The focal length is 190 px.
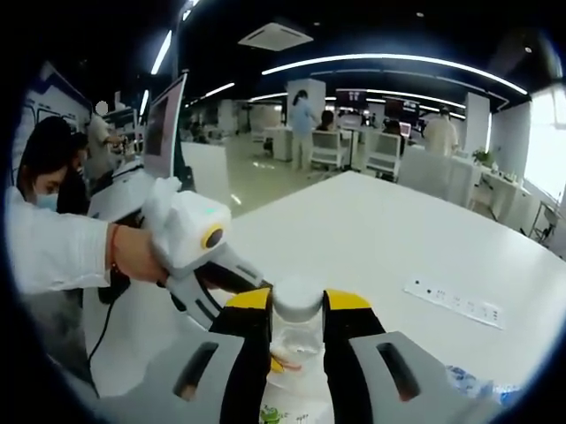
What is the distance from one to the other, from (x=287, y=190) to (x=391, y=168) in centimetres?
151.6

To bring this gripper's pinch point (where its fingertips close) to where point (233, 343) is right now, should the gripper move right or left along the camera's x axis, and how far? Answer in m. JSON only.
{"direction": "left", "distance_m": 0.033}

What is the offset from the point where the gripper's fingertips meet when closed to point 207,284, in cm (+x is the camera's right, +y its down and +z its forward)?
(-11.8, 4.3, 7.2)

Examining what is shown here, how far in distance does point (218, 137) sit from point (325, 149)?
350.3 cm

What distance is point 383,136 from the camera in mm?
2192

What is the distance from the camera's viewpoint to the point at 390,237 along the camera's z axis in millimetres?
436

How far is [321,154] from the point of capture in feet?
8.88

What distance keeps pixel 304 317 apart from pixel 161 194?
136 millimetres

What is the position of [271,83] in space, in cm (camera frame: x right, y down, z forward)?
(-61.5, -349.7, 449.6)

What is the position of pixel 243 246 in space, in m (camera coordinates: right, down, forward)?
(-0.113, 0.093, 0.409)

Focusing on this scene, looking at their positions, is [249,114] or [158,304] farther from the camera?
[249,114]

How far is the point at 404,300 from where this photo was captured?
0.852ft

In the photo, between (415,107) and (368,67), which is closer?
(415,107)

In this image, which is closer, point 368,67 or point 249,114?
point 368,67

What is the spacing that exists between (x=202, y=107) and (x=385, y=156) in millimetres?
4834

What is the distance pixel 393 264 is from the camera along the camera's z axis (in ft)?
1.14

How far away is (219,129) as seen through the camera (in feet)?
15.45

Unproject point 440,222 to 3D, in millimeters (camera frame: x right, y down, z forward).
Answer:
(497, 55, 487)

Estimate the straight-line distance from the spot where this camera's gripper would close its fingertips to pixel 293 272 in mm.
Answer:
227

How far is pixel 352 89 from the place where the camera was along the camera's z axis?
2769mm

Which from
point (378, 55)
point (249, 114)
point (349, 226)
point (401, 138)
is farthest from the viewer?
point (249, 114)

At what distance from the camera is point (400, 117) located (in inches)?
98.88

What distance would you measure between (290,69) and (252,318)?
18.753 feet

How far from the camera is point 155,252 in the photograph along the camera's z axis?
0.13 m

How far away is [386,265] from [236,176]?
334.7 cm

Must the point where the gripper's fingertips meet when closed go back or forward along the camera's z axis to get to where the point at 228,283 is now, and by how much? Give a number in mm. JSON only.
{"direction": "forward", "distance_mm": 62}

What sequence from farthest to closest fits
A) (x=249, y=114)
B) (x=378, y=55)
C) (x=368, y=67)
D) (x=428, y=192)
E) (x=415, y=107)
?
(x=249, y=114)
(x=368, y=67)
(x=378, y=55)
(x=415, y=107)
(x=428, y=192)
